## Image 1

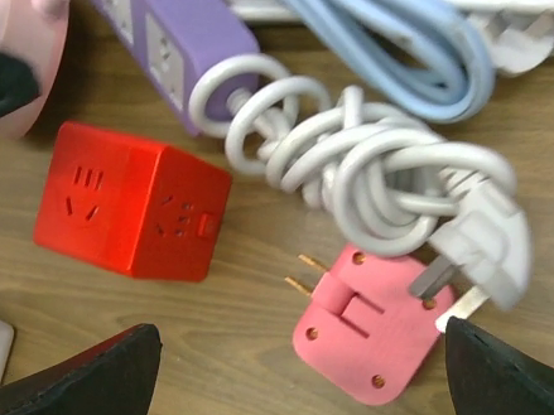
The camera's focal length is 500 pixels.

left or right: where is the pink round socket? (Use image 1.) Left
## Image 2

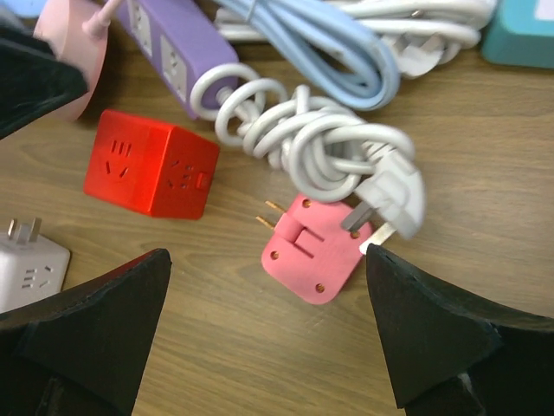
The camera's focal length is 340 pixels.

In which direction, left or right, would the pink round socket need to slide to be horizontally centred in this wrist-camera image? Right
